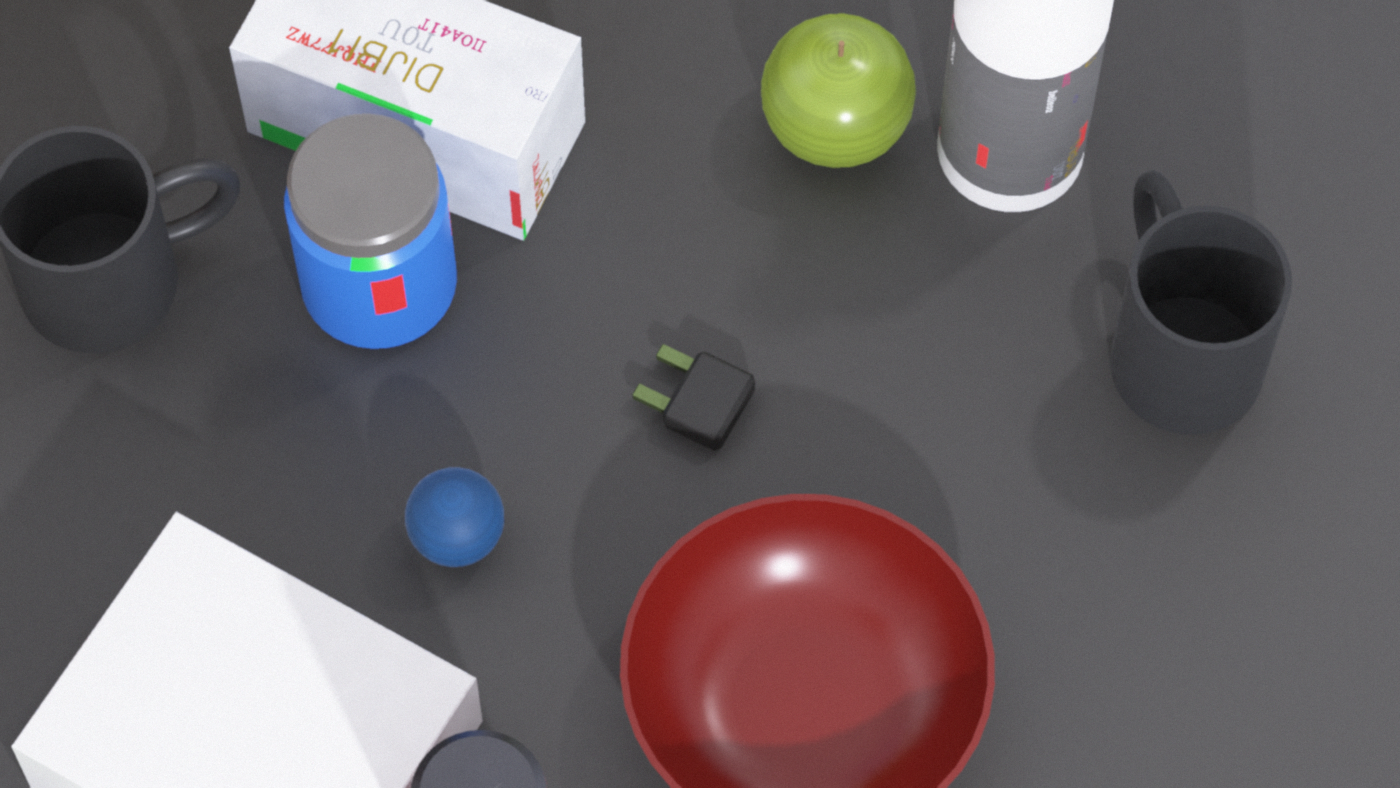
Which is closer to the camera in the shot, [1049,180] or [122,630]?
[122,630]

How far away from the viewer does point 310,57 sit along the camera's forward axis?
66.20 inches

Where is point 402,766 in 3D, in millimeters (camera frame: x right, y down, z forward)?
(-122, 152, 1568)

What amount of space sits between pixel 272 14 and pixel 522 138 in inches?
5.03

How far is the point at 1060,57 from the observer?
5.300ft

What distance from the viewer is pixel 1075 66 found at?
1.63m

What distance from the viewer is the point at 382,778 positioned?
1.57m

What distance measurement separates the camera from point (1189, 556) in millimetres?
1665

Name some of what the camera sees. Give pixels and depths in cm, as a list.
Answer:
- ball (454, 517): 162.8 cm
- jar (370, 231): 161.9 cm

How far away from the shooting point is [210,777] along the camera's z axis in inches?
61.65

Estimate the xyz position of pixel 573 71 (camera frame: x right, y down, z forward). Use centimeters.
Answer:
(-5.6, -14.3, 169.8)

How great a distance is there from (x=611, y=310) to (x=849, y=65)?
15.2 centimetres

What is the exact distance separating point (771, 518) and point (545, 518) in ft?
0.34

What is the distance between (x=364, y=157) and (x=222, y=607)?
0.20 metres

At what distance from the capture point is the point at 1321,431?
1691 mm

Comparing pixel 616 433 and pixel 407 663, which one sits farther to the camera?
pixel 616 433

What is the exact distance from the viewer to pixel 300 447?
1.69 metres
